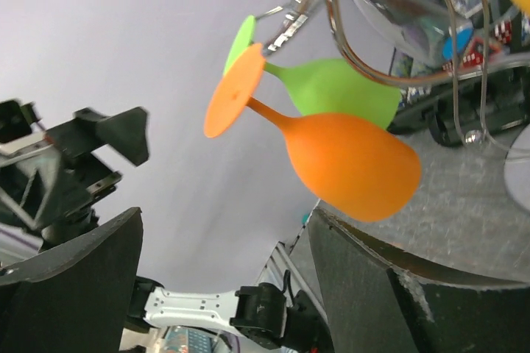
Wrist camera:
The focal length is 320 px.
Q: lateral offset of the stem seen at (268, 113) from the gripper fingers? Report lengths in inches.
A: Right by 1.3 inches.
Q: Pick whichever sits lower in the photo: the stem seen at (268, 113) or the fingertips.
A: The fingertips.
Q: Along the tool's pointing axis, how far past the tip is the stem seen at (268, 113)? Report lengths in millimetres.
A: Approx. 115 millimetres.
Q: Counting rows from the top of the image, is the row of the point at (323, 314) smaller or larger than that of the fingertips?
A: Larger.
